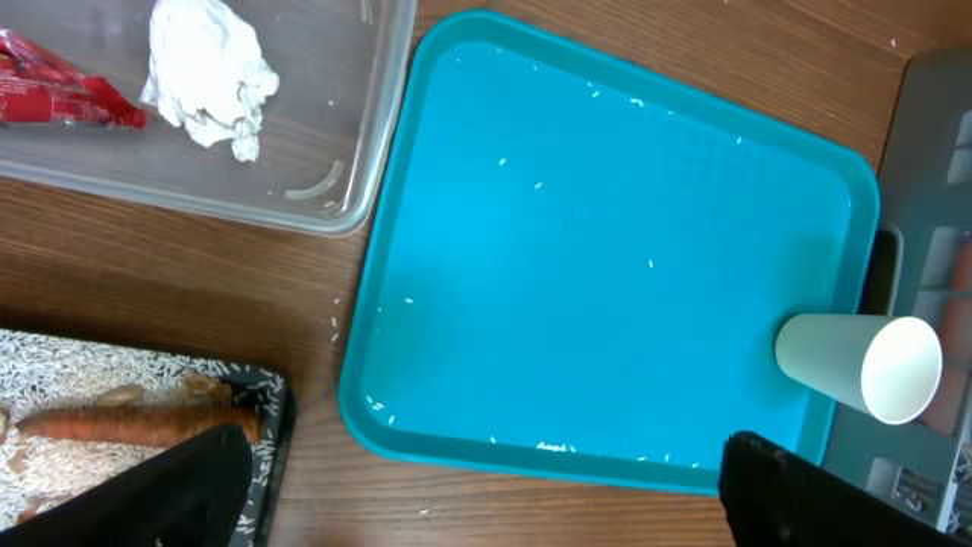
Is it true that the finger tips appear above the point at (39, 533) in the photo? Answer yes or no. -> Yes.
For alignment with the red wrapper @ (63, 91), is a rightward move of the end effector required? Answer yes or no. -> No.
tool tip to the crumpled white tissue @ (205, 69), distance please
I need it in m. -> 0.259 metres.
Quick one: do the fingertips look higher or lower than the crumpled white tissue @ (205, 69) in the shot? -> Lower.
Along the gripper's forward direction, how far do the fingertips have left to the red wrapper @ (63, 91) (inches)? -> 7.5 inches.
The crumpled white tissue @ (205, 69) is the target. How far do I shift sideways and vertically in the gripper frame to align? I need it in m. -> Left 0.147 metres, then up 0.056 metres.
